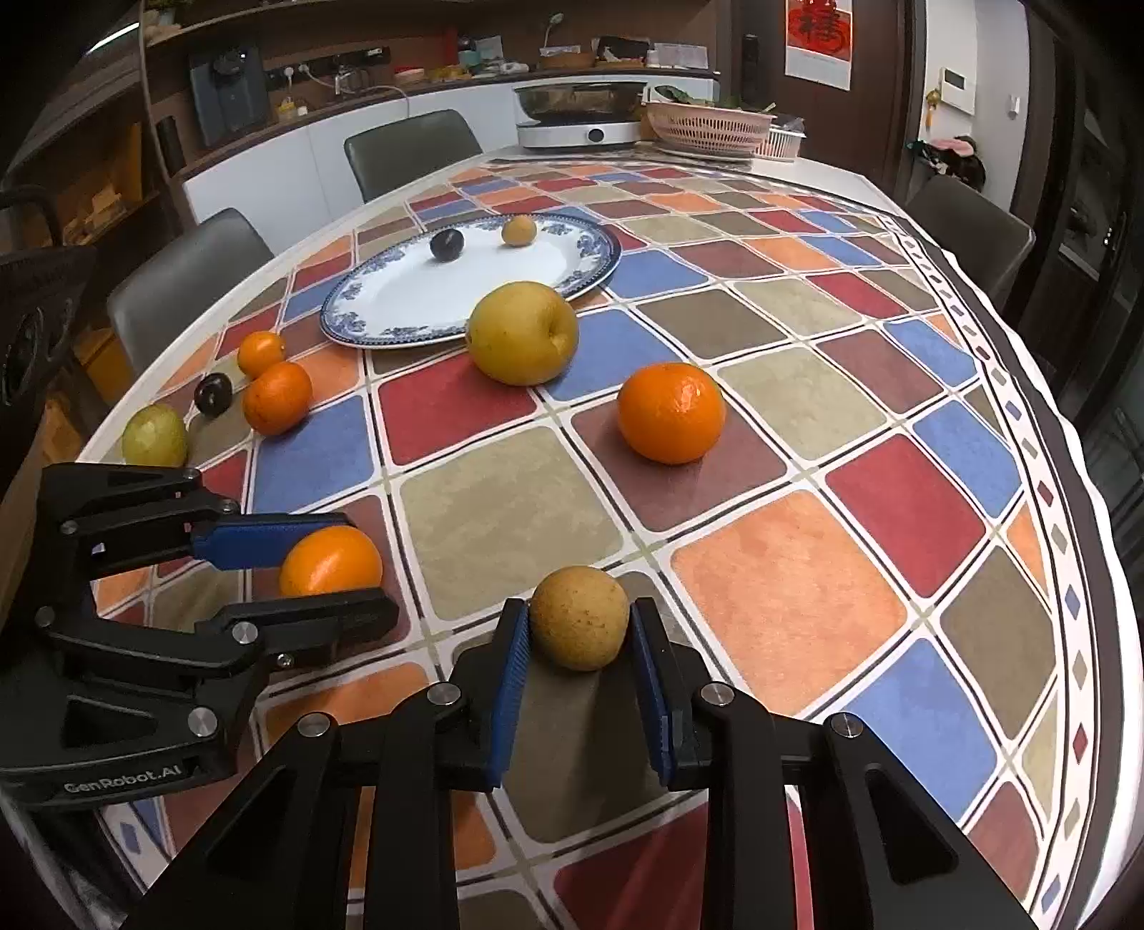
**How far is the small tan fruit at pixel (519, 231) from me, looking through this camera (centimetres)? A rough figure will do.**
Estimated at 29 cm.

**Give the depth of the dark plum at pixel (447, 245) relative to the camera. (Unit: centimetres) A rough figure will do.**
29 cm.

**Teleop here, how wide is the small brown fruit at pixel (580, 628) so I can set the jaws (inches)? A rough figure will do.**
I'd estimate 1 in.

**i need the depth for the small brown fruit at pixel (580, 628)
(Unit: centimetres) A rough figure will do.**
Maybe 11 cm.

